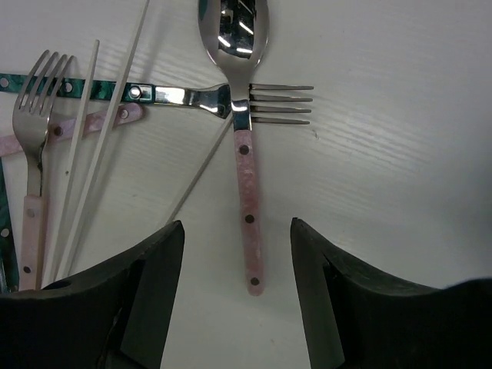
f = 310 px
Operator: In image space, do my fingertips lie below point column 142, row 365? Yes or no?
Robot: no
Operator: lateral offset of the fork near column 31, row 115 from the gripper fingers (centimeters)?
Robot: left: 13.4 centimeters
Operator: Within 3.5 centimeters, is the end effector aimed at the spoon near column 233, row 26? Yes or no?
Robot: no
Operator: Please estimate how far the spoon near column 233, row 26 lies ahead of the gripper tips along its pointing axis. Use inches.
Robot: 3.8 inches
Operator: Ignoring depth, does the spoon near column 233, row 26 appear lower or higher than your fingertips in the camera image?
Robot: higher
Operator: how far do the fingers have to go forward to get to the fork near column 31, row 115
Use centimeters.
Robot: 7.9 centimeters
